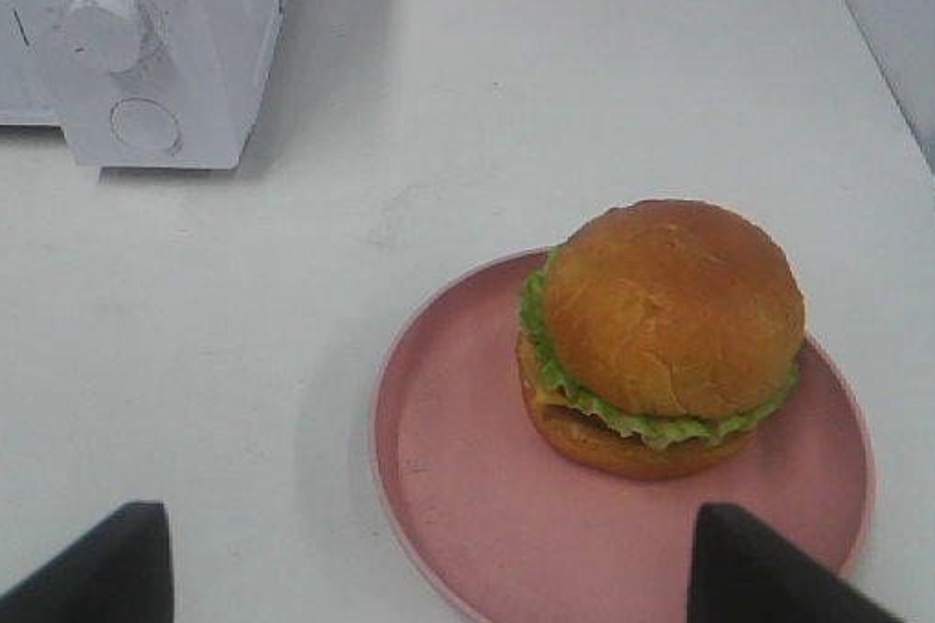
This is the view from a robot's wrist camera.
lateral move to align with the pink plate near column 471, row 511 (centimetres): right by 2.0
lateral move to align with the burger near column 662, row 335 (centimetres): right by 8.8
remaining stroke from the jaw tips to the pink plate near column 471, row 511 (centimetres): 23.2
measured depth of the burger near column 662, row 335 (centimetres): 33.8
